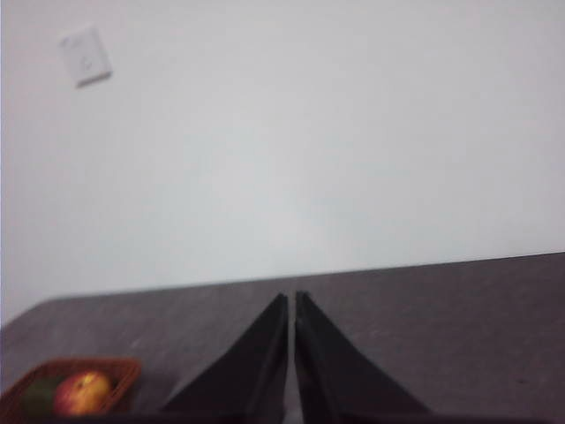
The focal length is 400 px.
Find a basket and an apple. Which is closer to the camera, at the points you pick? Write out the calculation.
Basket: pixel (124, 370), depth ≈ 55.3 cm
Apple: pixel (81, 395), depth ≈ 49.8 cm
Compare the depths: 49.8 < 55.3
Answer: apple
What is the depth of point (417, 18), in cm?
61.3
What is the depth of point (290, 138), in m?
0.720
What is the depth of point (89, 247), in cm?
92.7
